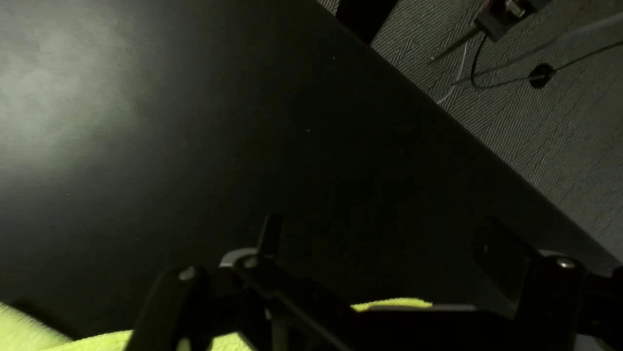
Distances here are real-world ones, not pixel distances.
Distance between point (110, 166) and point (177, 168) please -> approximately 4.2 cm
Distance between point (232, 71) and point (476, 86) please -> approximately 109.6 cm
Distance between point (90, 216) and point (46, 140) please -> approximately 5.5 cm
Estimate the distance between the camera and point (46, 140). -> approximately 22.6 cm
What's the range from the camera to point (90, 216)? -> approximately 22.9 cm
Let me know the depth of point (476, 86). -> approximately 114.0 cm
